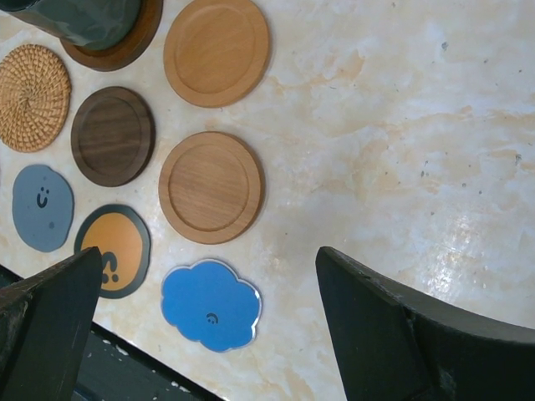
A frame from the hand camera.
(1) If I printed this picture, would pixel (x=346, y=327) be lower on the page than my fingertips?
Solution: yes
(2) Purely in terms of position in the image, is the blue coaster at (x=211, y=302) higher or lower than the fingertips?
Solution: lower
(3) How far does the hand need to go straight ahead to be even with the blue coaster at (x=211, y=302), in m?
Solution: around 0.048 m
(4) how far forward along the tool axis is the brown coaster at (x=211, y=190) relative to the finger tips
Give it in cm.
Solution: around 11.4 cm
